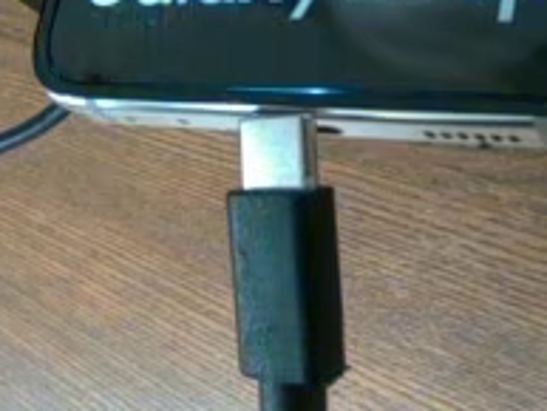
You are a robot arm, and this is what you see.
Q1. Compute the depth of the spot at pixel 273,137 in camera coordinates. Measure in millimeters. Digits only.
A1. 93

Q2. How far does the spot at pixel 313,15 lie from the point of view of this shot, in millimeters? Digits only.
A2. 92

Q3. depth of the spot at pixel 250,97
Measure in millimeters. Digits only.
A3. 93

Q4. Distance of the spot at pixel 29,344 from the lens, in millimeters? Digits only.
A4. 337

